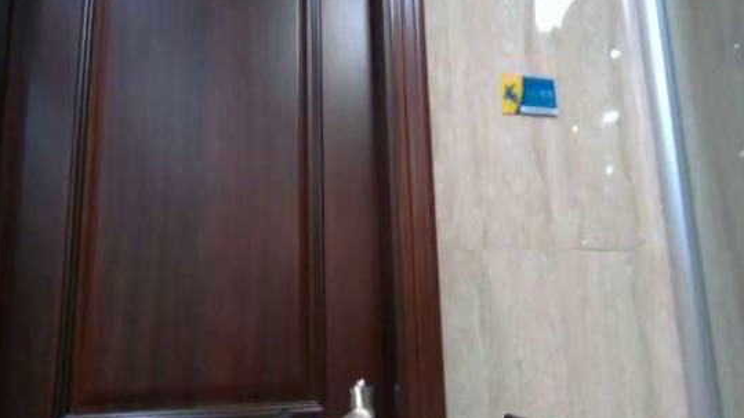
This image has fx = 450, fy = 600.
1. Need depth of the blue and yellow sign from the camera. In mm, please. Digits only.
898
